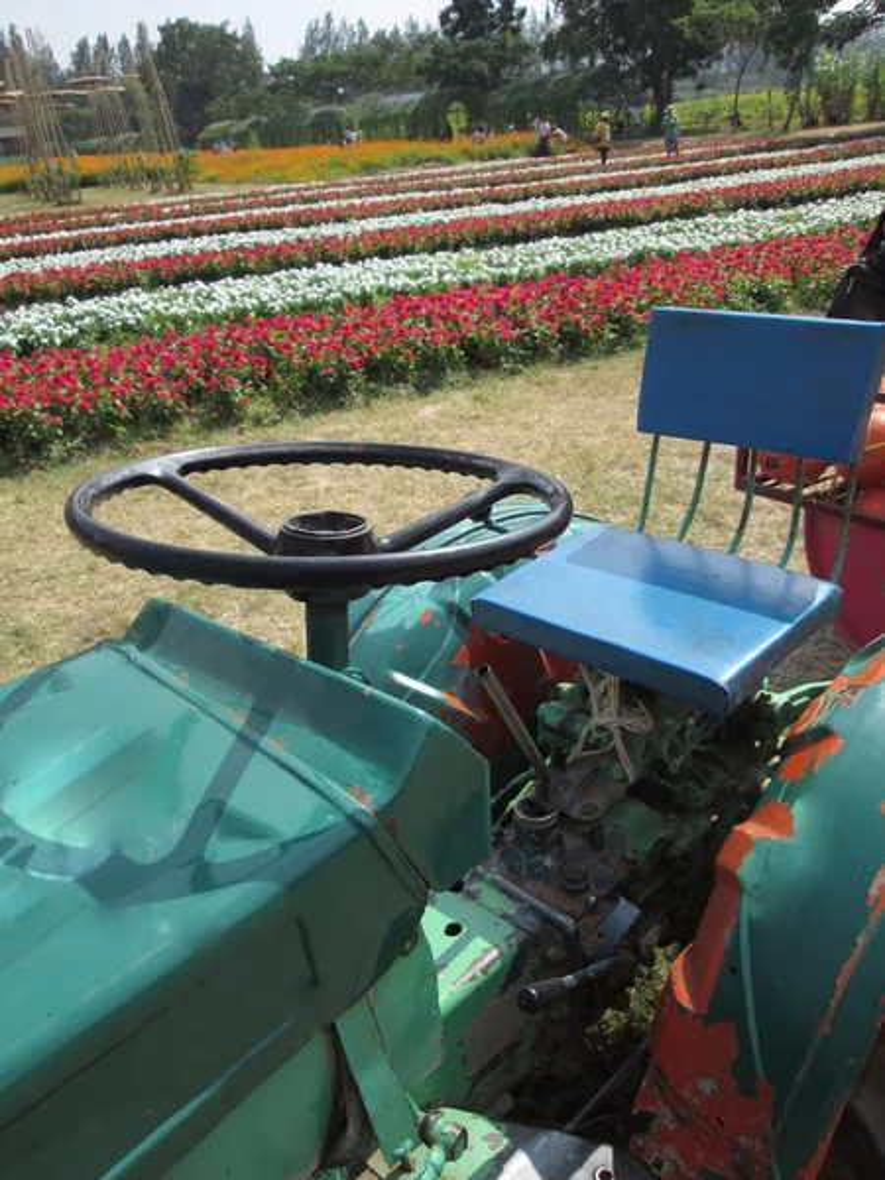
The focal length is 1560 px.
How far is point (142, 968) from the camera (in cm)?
119.4
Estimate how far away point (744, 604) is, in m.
1.646
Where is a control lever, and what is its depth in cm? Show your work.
Position in the image: (518, 730)
Opposite edges: (482, 665), (549, 795)
Size in the image = √((549 − 482)² + (795 − 665)²) = 146 px
Real size ≈ 16.1 cm
Distance from the camera = focal length × real size ÷ size in the image = 1560 × 16.1 ÷ 146 = 172.0 cm
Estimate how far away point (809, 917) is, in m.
1.443
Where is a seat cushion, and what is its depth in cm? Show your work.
Position in the image: (659, 612)
Opposite edges: (478, 596), (828, 620)
Size in the image = √((828 − 478)² + (620 − 596)²) = 351 px
Real size ≈ 36.8 cm
Distance from the camera = focal length × real size ÷ size in the image = 1560 × 36.8 ÷ 351 = 163.6 cm
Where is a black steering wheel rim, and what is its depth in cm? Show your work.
Position in the image: (321, 569)
Opposite edges: (65, 518), (569, 518)
Size in the image = 569 − 65 = 504 px
Real size ≈ 49.0 cm
Distance from the camera = focal length × real size ÷ size in the image = 1560 × 49.0 ÷ 504 = 151.7 cm
